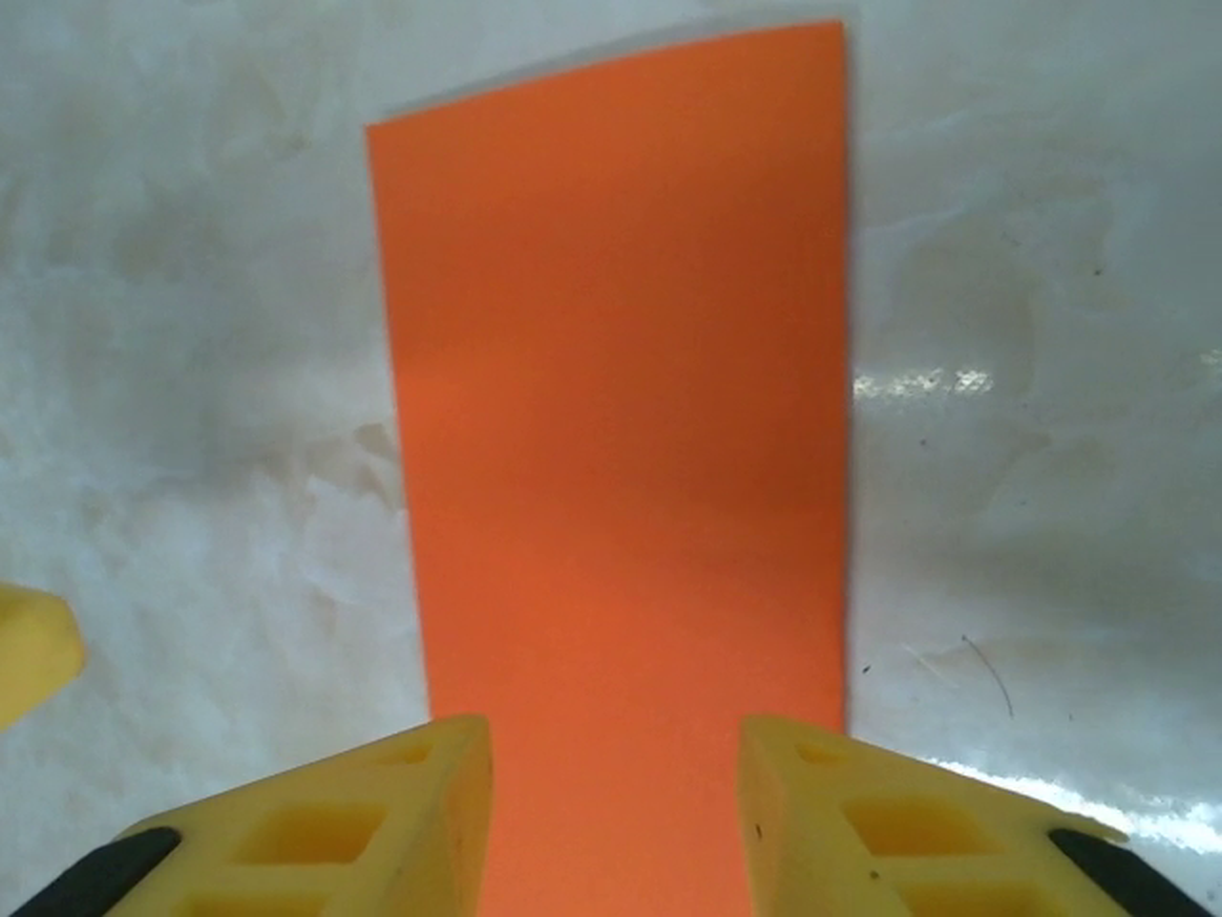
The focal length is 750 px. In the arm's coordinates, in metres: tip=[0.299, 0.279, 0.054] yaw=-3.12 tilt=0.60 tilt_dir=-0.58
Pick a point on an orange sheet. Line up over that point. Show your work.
Orange sheet: at (613, 237)
Spot straight below the gripper: (743, 638)
Error right in the picture ≈ -0.025 m
Error up in the picture ≈ 0.071 m
Picture right, in the arm's axes = (cos(yaw), sin(yaw)) = (cos(-3.12), sin(-3.12)) = (-1.000, -0.022)
Picture up, in the arm's axes = (-sin(yaw), cos(yaw)) = (0.022, -1.000)
Move = error right × picture right + error up × picture up = -0.025 × (-1.000, -0.022) + 0.071 × (0.022, -1.000) = (0.027, -0.070) m
Goal = tip + move = (0.299, 0.279) + (0.027, -0.070) = (0.326, 0.209) m
Length of the move = √(0.027² + (-0.070)²) = 0.075 m
Lined up before the move (within 0.02 m)? 0.075 ≥ 0.02, so no
